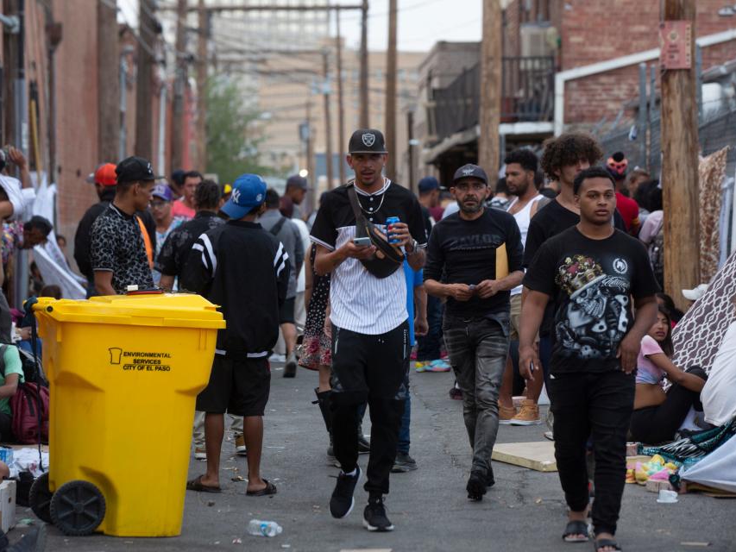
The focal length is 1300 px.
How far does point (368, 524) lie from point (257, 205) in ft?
7.04

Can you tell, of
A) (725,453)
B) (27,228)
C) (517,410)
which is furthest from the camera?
(27,228)

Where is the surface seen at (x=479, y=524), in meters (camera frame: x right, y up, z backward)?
(0.59, -1.31, -6.89)

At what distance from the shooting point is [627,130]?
1788 centimetres

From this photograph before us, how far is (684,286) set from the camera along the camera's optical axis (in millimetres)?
11032

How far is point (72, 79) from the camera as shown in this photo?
25.3 m

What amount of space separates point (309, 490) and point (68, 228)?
17476mm

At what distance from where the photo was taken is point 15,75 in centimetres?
1942

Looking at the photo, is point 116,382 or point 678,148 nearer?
point 116,382

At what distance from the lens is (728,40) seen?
83.4 ft

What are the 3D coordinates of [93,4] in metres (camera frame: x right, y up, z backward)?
(-5.87, 5.81, -27.90)

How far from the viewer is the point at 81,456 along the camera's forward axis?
6484 millimetres

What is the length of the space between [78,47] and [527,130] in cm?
922

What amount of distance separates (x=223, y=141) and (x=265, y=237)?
5248 centimetres

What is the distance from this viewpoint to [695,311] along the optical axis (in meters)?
10.1

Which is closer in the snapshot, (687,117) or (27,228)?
(687,117)

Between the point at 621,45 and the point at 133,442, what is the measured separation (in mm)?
22139

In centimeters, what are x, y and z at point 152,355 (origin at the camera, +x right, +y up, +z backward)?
(-108, -40, -652)

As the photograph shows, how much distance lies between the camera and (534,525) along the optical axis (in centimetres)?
683

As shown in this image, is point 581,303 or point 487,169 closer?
point 581,303

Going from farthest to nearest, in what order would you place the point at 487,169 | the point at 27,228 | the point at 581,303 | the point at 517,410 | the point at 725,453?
the point at 487,169
the point at 27,228
the point at 517,410
the point at 725,453
the point at 581,303

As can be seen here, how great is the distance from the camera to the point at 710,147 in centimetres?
1404

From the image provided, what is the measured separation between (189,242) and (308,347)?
1169 millimetres
